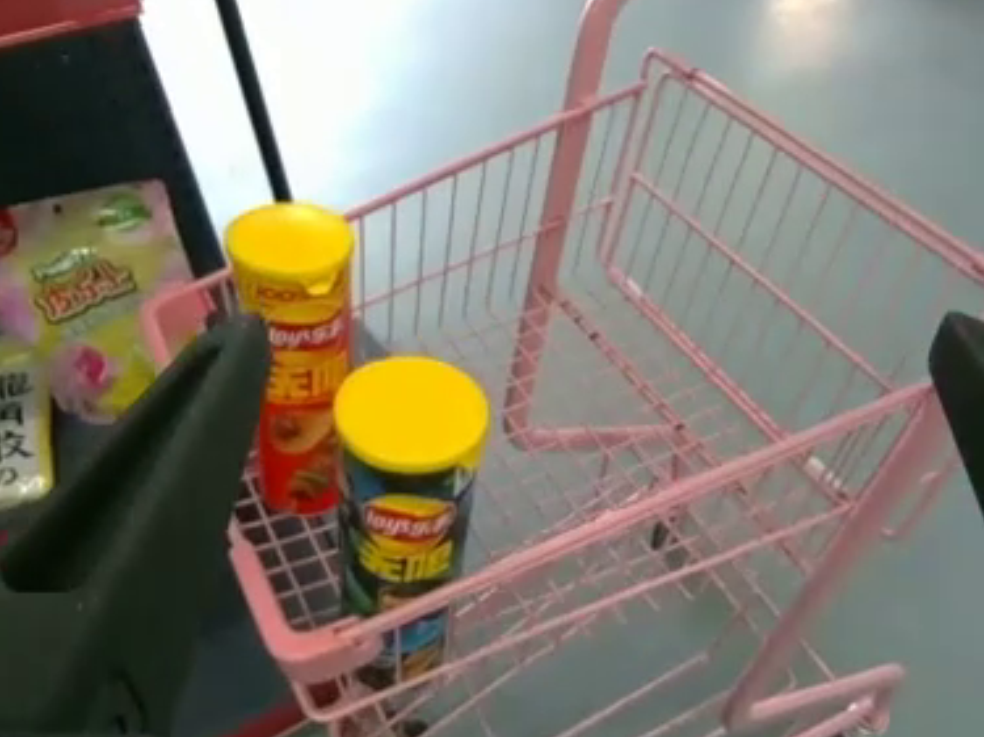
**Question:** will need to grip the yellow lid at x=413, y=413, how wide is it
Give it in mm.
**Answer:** 66 mm

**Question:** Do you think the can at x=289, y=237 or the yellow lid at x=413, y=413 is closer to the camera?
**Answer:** the yellow lid

